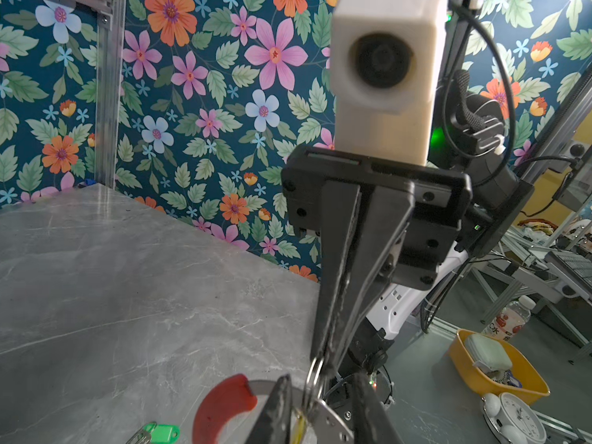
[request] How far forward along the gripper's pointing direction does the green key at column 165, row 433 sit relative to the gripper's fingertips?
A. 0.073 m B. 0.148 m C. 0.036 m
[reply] B
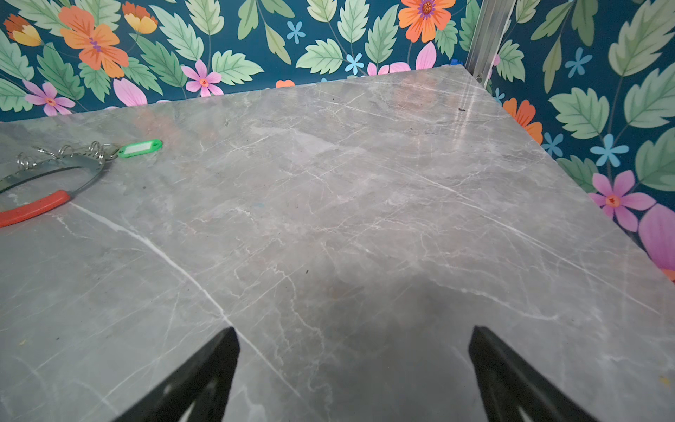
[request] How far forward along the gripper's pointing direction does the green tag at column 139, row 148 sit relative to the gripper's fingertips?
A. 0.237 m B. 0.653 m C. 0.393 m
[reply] A
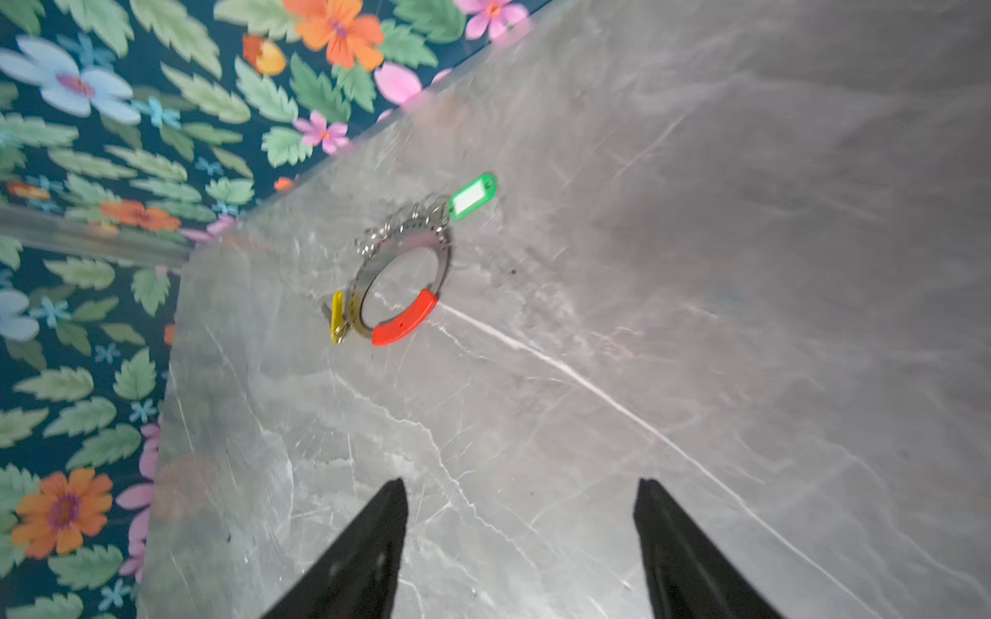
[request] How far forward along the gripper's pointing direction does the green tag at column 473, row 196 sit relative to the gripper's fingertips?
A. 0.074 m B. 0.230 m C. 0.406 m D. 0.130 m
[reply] B
